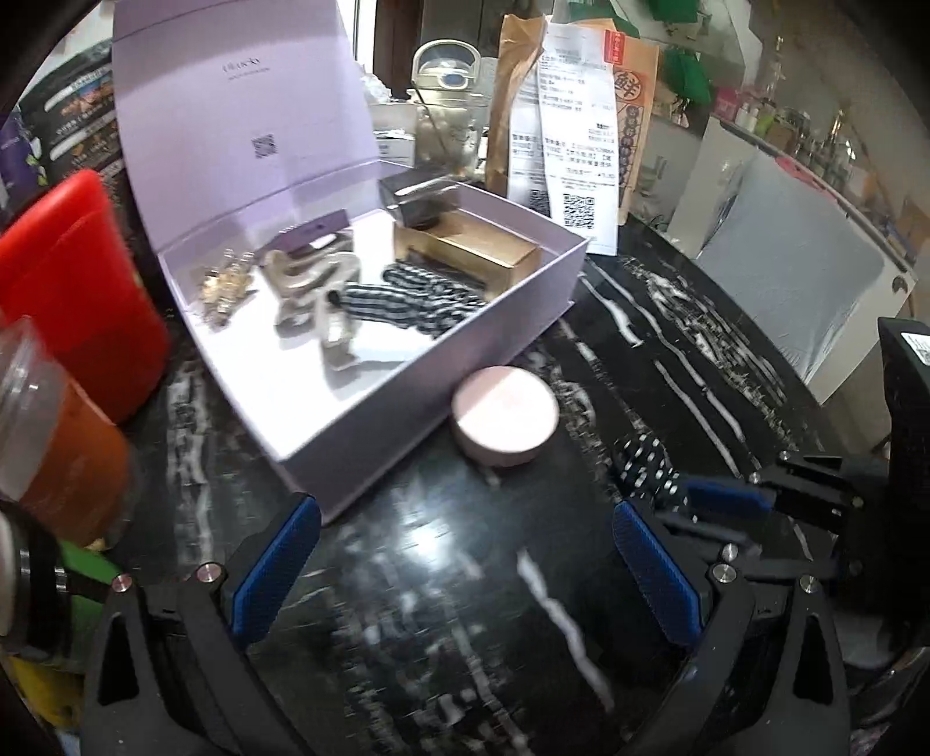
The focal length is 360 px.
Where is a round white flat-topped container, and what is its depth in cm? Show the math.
Pixel: (505, 413)
Opposite edges: (453, 416), (558, 416)
Apparent size = 558 - 453 = 105 px
Real size: about 5.1 cm
Depth = focal length * real size / apparent size = 360 * 5.1 / 105 = 17.5 cm
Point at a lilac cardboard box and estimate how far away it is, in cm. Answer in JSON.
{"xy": [247, 135], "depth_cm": 18.6}
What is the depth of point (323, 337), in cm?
17.0
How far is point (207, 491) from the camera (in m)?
0.144
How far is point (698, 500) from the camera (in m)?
0.144
